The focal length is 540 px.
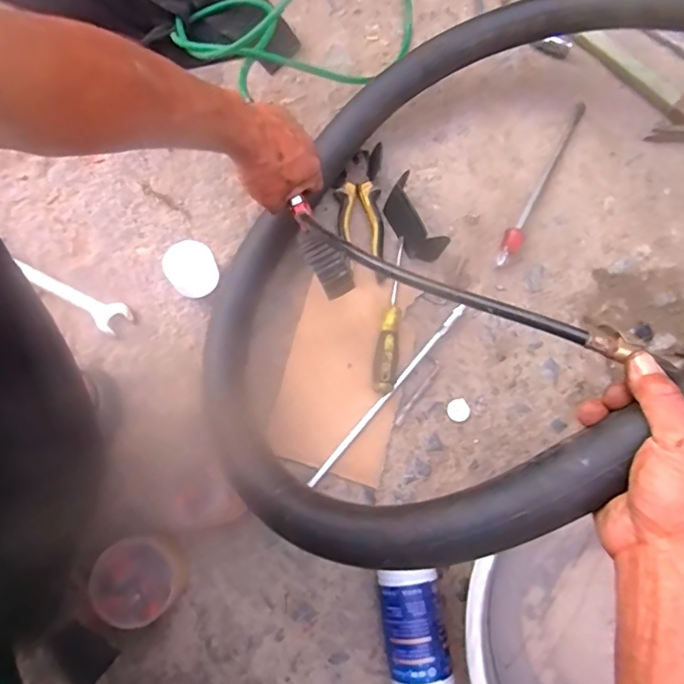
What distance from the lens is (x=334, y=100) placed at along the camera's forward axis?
2.523 feet

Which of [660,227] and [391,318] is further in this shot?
[660,227]

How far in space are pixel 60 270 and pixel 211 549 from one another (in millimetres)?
393

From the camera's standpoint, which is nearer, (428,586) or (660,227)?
(428,586)

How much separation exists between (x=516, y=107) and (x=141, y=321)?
0.581 meters

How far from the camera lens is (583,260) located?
2.242 feet

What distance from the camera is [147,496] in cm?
60.6

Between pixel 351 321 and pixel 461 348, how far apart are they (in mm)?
139

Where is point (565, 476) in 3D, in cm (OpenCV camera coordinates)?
(14.8, 8.9, 35.9)

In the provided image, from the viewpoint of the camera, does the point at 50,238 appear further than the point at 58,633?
Yes

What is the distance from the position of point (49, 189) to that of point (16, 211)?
0.049 m

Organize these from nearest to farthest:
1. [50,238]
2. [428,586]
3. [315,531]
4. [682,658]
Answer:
[682,658]
[315,531]
[428,586]
[50,238]

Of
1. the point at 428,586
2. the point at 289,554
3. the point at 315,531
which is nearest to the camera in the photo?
the point at 315,531

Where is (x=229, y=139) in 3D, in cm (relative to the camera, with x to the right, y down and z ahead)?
(-9.8, -17.7, 47.3)

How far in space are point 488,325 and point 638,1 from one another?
39.4cm

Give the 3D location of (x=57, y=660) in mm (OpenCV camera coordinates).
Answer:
(-299, 335, 569)

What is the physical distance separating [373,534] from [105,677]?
0.367m

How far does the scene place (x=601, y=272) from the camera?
68.0cm

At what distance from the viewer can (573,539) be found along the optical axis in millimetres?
588

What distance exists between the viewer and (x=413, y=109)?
761mm

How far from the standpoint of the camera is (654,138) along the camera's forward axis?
2.414 feet

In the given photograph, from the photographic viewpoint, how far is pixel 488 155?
2.415 ft

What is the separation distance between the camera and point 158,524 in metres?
0.606
